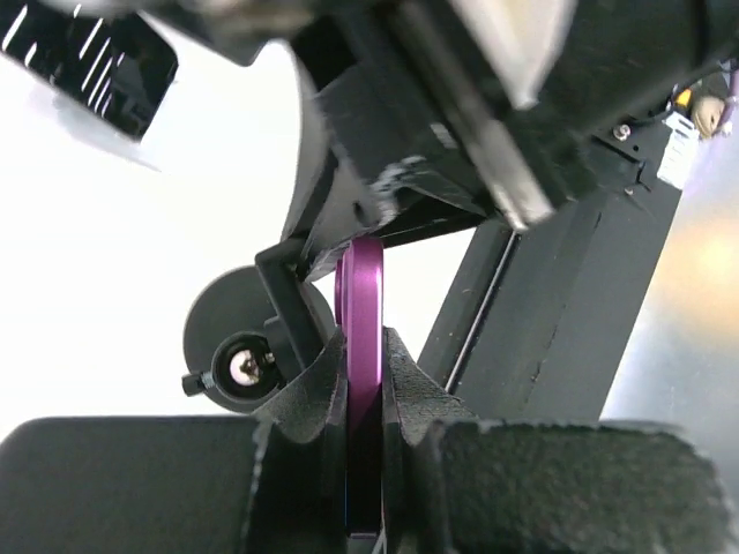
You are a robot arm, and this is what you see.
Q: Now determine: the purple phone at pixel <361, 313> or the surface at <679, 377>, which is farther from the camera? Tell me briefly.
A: I'd go with the surface at <679, 377>.
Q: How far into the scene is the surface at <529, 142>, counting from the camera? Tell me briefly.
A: It's 7.6cm away.
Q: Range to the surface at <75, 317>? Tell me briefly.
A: It's 33.1cm away.
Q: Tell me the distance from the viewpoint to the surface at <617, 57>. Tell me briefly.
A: Around 8.4cm.
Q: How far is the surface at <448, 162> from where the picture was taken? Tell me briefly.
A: Somewhere near 7.9cm.
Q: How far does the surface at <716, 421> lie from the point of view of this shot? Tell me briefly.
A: Around 40.3cm.
